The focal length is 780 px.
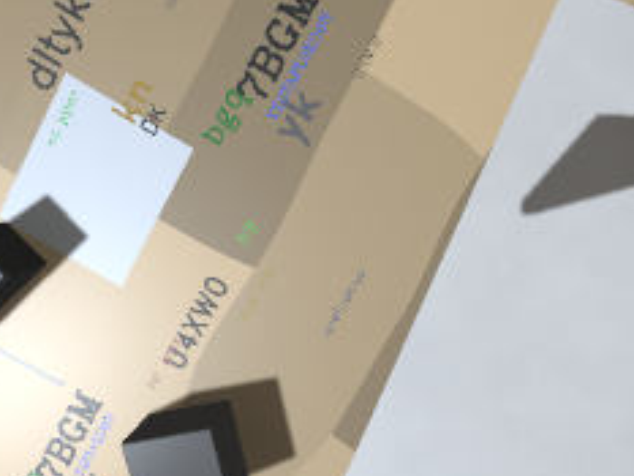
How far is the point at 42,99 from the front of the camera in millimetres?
308

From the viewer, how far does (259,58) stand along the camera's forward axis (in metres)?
0.298

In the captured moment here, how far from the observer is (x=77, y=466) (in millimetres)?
324

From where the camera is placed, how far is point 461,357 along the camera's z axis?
0.303 metres

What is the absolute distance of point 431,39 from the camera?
291 mm

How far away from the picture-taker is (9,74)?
30.8 cm

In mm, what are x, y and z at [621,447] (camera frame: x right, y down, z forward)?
(123, 84, 300)

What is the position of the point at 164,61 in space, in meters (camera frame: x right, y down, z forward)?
(-0.055, -0.063, 0.302)

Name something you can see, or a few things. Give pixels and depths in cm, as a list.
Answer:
- block [186, 463]: 28.3 cm

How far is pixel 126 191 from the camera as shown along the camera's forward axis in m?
0.309

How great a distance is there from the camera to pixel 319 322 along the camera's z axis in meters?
0.307
